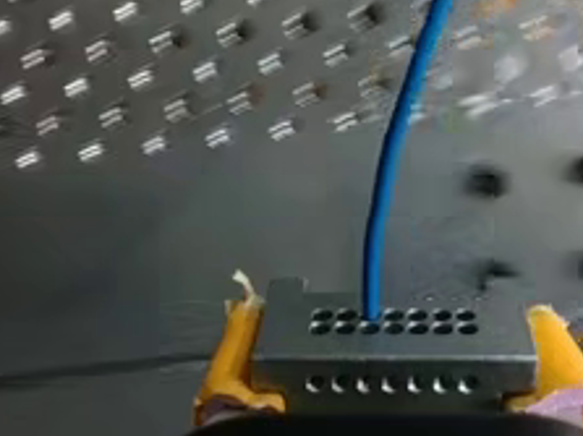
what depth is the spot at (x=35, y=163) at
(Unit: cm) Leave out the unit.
25

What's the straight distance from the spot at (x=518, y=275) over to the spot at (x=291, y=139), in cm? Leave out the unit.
8

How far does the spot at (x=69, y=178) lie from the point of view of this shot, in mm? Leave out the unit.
253

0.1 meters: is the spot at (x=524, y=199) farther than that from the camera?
Yes

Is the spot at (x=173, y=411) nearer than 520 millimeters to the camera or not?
Yes

